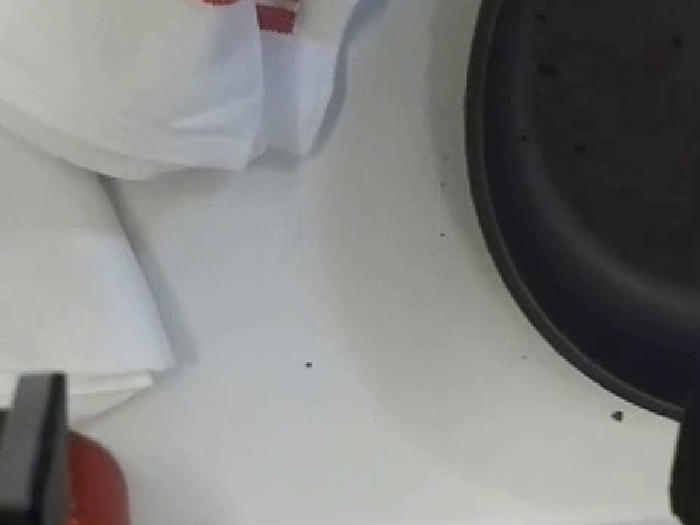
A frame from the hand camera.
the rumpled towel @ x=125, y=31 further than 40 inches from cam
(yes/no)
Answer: No
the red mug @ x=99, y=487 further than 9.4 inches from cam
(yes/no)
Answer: Yes
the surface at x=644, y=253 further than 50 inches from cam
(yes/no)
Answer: No
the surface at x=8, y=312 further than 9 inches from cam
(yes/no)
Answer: Yes
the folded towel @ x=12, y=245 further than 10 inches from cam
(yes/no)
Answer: Yes
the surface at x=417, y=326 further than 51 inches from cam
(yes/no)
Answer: No
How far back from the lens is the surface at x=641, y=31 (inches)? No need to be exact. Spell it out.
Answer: Nineteen inches
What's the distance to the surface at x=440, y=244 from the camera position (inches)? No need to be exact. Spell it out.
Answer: Twenty inches
